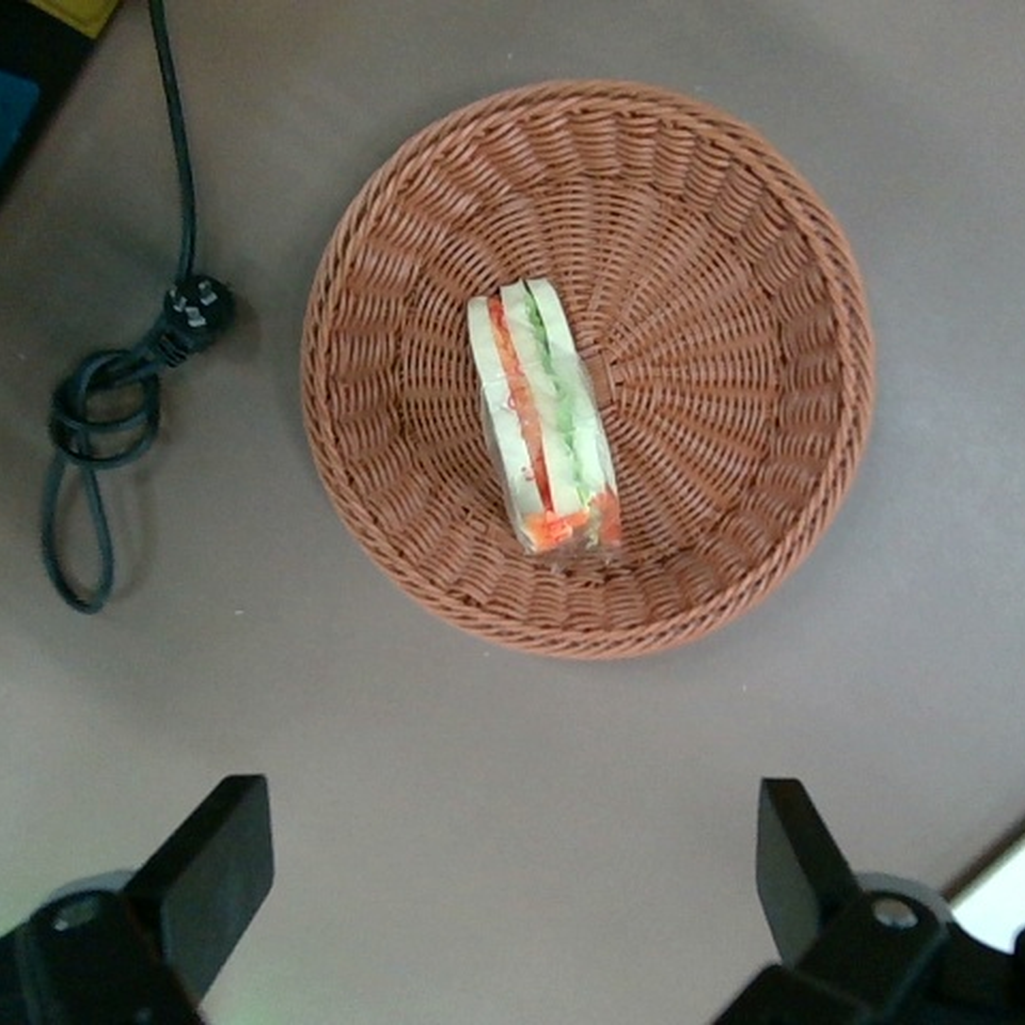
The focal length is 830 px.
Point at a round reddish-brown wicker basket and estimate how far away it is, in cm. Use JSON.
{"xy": [697, 261], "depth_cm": 44.7}
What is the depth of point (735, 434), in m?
0.467
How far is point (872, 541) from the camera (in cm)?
48.5
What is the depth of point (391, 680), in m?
0.523
